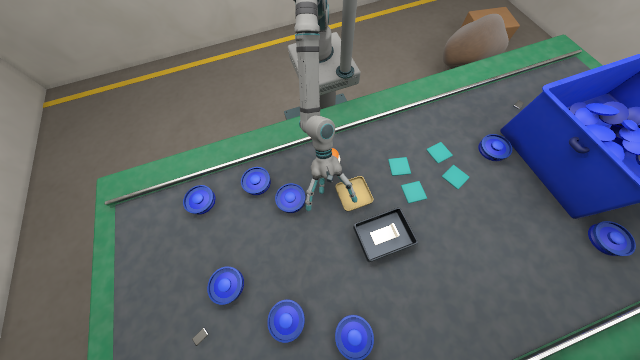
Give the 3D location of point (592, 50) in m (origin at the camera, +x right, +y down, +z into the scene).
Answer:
(2.575, -1.224, 2.184)

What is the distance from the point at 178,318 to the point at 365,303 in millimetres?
672

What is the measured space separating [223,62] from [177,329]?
251.4 cm

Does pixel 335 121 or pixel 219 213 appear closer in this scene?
pixel 219 213

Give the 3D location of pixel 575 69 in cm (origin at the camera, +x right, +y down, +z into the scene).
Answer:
(135.0, -58.4, 122.1)

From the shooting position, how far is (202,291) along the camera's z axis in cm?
86.1

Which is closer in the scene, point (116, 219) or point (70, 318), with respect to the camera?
point (116, 219)

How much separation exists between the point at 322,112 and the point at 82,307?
207.2 cm

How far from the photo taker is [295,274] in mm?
871

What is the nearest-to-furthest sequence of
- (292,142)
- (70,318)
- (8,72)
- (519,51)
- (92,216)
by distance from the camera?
(292,142), (519,51), (70,318), (92,216), (8,72)

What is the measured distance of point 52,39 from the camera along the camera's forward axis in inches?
82.89

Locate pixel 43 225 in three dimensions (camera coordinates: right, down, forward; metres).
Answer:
(-2.184, 0.359, 1.826)

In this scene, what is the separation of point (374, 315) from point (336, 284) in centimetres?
16.3

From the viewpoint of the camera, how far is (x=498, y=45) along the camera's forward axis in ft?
6.279

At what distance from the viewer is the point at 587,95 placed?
1.067 metres

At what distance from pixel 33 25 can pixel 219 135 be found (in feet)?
5.911

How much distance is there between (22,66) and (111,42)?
2.727 ft

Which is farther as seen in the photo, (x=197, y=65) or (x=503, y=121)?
(x=197, y=65)

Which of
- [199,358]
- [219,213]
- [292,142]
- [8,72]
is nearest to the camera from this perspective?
[199,358]

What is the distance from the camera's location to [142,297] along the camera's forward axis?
2.825ft

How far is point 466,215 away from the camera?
3.066 feet

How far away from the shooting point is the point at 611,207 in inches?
30.80

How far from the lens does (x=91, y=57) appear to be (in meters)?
2.326
